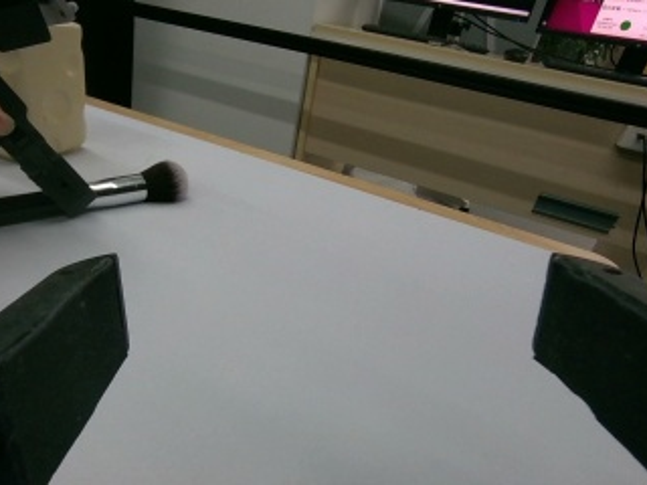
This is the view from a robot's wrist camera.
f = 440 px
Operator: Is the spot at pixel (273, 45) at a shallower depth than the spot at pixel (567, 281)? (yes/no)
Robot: no
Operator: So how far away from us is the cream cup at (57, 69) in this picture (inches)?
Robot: 14 inches
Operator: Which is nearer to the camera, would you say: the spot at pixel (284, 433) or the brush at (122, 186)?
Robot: the spot at pixel (284, 433)
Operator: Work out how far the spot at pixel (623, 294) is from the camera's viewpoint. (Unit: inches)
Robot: 3 inches
